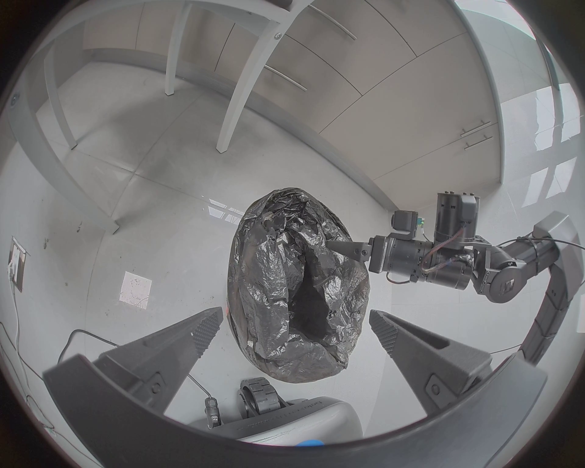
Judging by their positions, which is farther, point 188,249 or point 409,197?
point 409,197

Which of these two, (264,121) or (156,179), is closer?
(156,179)

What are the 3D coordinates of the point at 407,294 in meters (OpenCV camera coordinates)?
(0.685, 0.364, 0.770)

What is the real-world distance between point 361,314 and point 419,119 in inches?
25.83

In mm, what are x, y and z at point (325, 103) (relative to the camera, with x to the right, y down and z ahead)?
(113, -442, 437)

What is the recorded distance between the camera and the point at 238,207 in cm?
43.4

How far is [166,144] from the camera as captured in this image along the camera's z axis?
13.34 inches

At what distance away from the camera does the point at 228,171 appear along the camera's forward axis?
1.434 feet

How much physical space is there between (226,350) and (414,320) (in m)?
0.945

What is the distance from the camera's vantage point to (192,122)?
1.289 ft

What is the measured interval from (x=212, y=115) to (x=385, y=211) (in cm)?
114.4

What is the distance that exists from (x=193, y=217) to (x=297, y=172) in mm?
413

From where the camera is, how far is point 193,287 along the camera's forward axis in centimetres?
32.2

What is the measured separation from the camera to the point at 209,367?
0.284m

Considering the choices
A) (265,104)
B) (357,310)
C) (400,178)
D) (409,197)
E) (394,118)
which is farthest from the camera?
(409,197)

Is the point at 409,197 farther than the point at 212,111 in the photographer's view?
Yes

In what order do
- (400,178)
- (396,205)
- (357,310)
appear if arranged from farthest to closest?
(396,205) > (400,178) > (357,310)

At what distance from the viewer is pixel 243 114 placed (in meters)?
0.517

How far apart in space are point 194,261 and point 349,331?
14.01 inches

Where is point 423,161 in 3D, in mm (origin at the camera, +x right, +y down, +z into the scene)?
(585, -320, 539)

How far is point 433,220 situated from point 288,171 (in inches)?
35.11

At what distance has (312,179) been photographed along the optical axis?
640 millimetres

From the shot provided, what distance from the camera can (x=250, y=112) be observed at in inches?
21.08
